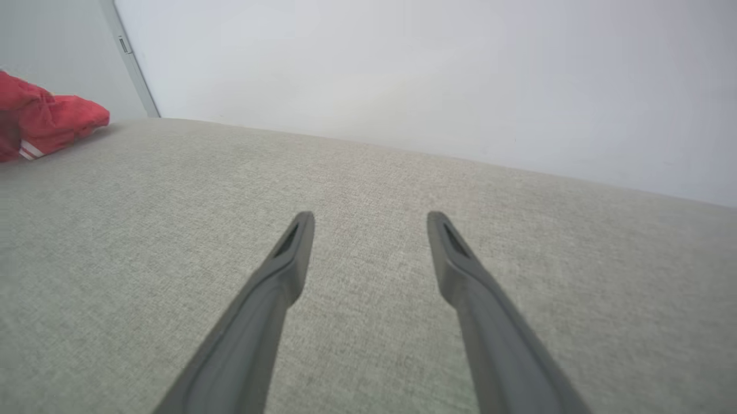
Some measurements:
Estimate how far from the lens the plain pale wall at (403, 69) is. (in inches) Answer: 18.6
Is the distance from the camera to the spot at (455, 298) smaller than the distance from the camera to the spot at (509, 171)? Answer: yep
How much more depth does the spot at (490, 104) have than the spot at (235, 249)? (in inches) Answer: 10.4
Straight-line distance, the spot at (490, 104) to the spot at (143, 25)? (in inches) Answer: 32.8
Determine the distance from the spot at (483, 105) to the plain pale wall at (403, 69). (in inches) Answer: 5.7
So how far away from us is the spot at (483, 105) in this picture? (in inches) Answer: 17.6
